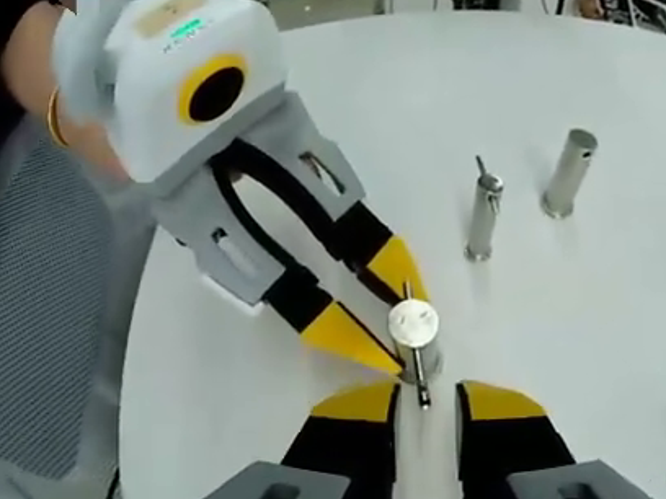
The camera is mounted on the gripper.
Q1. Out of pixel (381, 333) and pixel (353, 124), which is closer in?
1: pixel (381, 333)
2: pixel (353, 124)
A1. 1: pixel (381, 333)

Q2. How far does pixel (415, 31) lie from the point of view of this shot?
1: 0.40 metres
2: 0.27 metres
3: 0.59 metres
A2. 1: 0.40 metres

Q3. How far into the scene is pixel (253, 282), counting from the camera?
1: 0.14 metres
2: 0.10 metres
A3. 1: 0.14 metres

